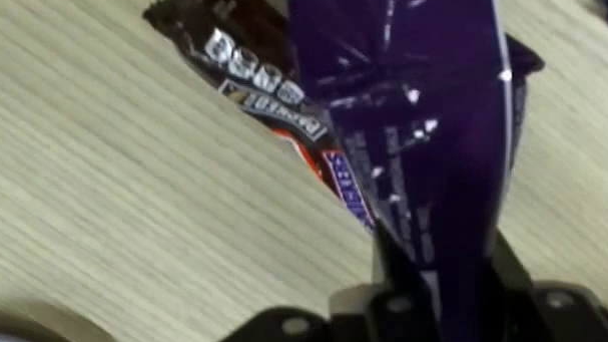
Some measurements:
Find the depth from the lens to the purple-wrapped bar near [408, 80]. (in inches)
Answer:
Approx. 5.2 inches
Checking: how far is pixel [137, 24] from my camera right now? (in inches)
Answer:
Approx. 9.8 inches
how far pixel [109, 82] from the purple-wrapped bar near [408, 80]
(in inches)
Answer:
Approx. 6.0 inches
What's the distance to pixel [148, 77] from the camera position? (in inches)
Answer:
Approx. 10.0 inches
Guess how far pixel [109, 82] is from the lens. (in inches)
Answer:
Approx. 10.1 inches
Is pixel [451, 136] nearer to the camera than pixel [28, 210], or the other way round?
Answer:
Pixel [451, 136]
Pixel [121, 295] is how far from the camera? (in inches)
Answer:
Approx. 11.2 inches
